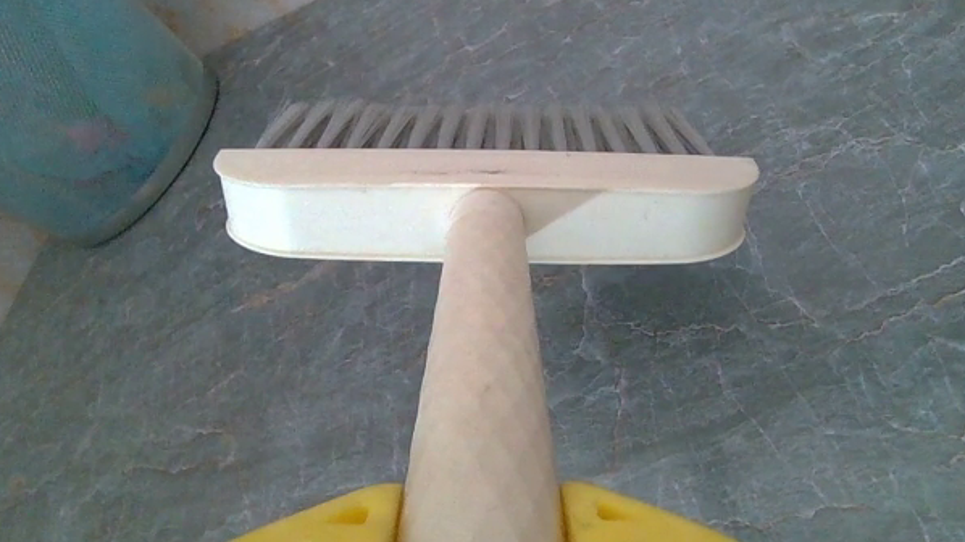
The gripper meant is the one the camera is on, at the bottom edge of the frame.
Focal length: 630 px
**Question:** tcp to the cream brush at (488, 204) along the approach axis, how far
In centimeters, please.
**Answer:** ~8.3 cm

